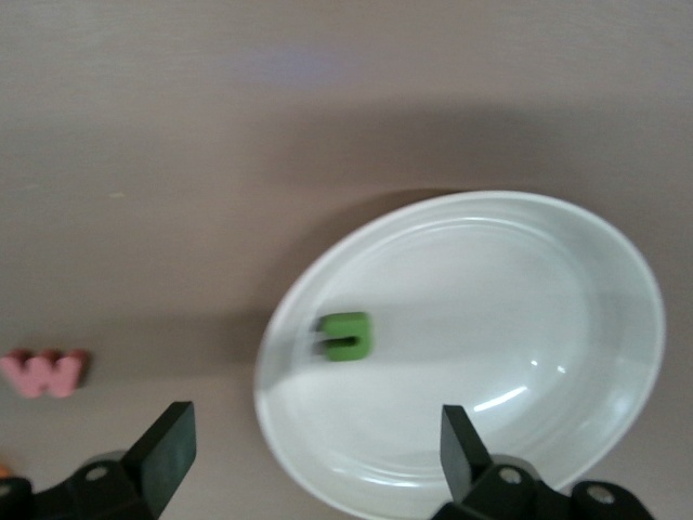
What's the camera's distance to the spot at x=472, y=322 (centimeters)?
21.4

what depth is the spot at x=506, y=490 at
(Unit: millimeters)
99

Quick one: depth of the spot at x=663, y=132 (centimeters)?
18.9

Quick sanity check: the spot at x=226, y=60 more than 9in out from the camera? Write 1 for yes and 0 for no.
0

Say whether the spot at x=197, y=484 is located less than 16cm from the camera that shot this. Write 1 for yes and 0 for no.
0

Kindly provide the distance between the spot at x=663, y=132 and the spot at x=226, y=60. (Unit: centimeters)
19.4

